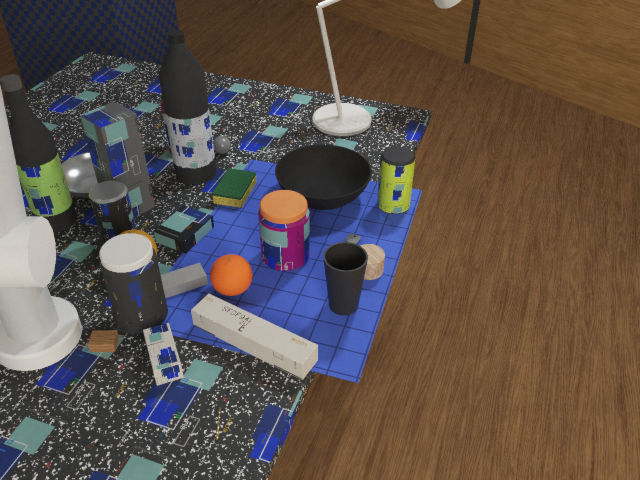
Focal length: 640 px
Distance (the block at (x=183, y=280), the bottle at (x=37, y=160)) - 338 millimetres
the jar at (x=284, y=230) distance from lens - 1074 millimetres
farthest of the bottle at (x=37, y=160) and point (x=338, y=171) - point (x=338, y=171)
